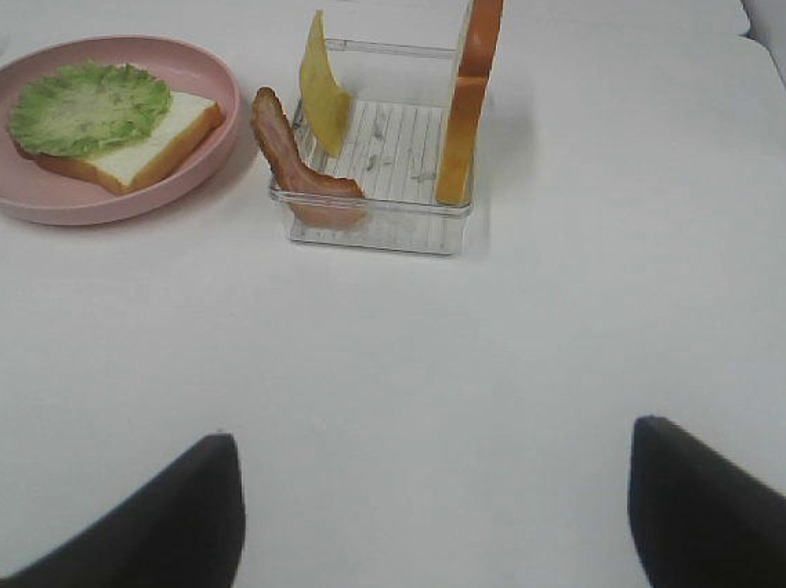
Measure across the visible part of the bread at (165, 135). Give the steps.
Actual span: about 11.3 cm
Opposite edges: (78, 177), (220, 110)
Span in pixels = sqrt((220 - 78)^2 + (177 - 110)^2) = 157 px
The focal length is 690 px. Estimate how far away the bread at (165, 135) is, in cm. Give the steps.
Distance = focal length * actual span / span in pixels = 690 * 11.3 / 157 = 49.7 cm
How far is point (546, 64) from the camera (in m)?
0.62
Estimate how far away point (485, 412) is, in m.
0.39
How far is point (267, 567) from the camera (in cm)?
33.3
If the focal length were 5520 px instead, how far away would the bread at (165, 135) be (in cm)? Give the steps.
Distance = focal length * actual span / span in pixels = 5520 * 11.3 / 157 = 397.3 cm
